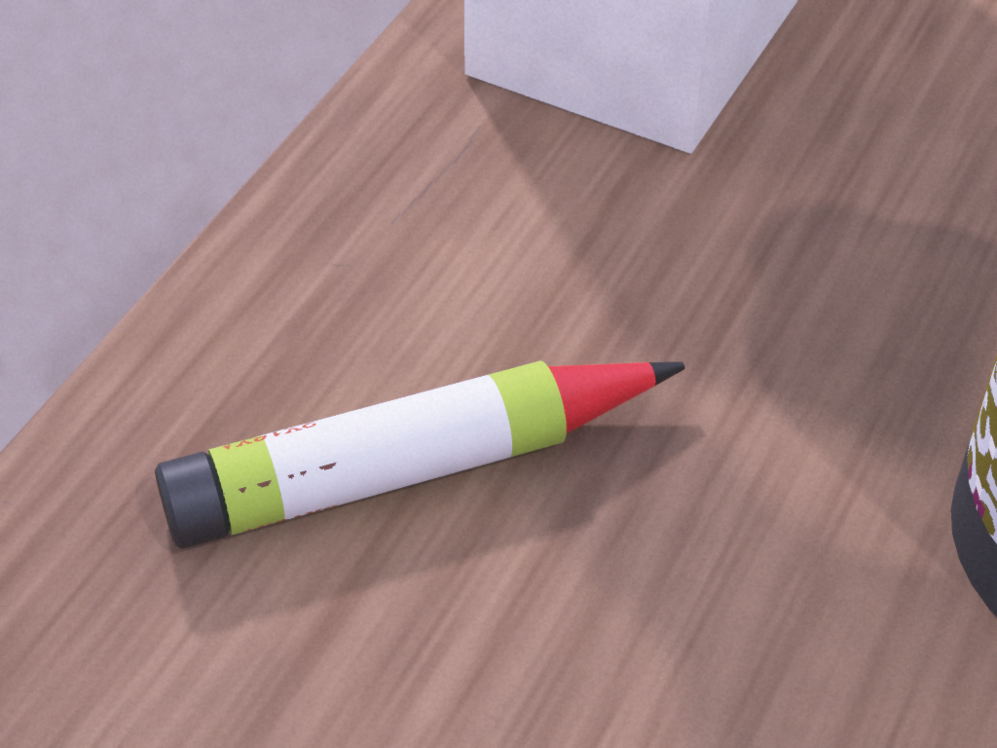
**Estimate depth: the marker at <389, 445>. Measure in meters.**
0.317 m

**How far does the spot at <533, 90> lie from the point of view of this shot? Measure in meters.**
0.398 m

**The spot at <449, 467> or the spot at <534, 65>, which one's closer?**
The spot at <449, 467>

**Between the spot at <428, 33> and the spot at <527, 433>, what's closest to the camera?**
The spot at <527, 433>

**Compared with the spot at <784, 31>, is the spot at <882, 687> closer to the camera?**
Yes

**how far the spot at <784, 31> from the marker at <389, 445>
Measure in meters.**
0.161 m

